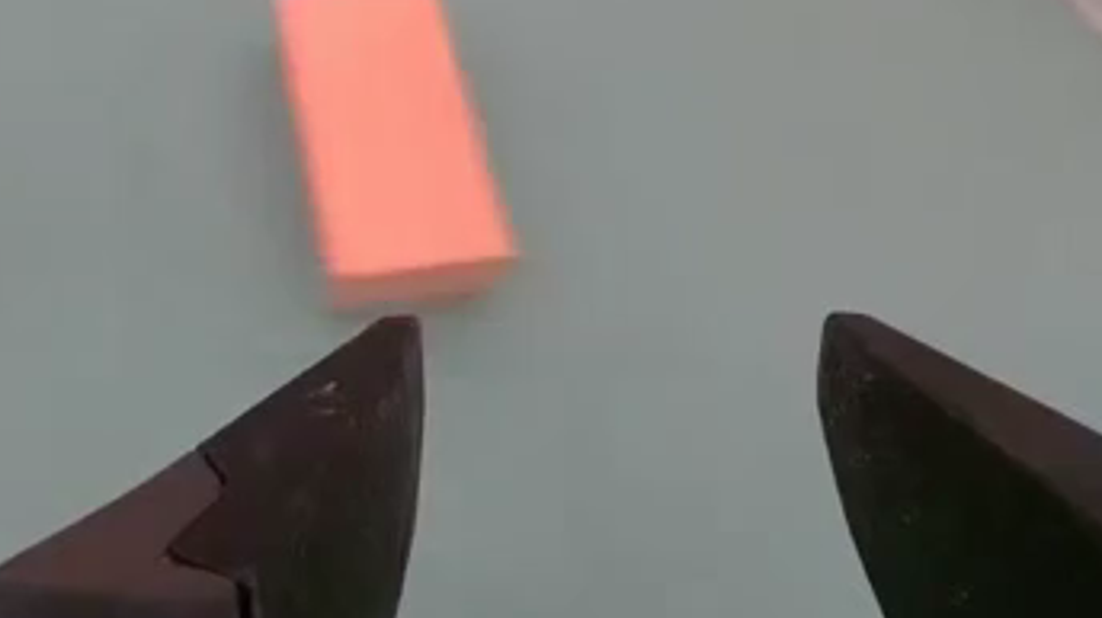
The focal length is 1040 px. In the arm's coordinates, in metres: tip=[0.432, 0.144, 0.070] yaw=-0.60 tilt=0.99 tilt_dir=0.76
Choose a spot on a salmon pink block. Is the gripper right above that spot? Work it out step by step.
Salmon pink block: at (402, 190)
Going straight down, the gripper lands at: (451, 561)
Offset right in the picture: about -0.016 m
Offset up in the picture: about 0.058 m
Picture right, in the arm's axes = (cos(yaw), sin(yaw)) = (cos(-0.60), sin(-0.60)) = (0.825, -0.565)
Picture up, in the arm's axes = (-sin(yaw), cos(yaw)) = (0.565, 0.825)
Move = offset right * picture right + offset up * picture up = -0.016 * (0.825, -0.565) + 0.058 * (0.565, 0.825) = (0.020, 0.057) m
Target = tip + move = (0.432, 0.144) + (0.020, 0.057) = (0.452, 0.201) m
Distance to move = sqrt(0.020^2 + 0.057^2) = 0.060 m
Lined up (within 0.02 m)? 0.060 >= 0.02, so no
